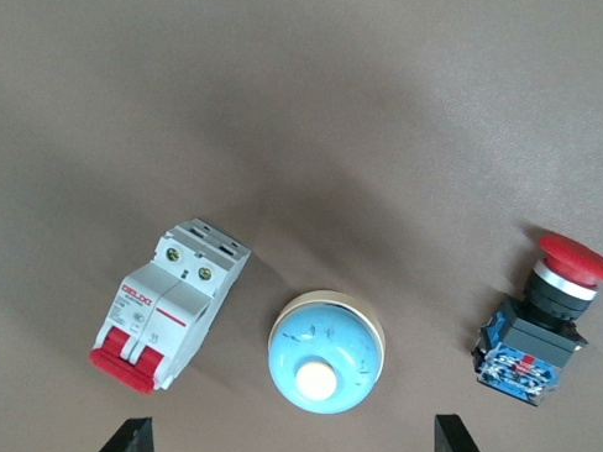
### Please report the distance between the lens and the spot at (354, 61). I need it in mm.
about 232 millimeters

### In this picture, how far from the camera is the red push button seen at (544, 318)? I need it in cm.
about 21.4 centimeters

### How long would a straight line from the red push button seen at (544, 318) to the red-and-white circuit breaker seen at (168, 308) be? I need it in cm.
about 17.1 centimeters

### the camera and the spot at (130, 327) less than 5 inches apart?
no

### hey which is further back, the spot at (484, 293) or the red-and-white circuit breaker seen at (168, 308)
the spot at (484, 293)

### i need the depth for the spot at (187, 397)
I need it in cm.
about 29.4 centimeters

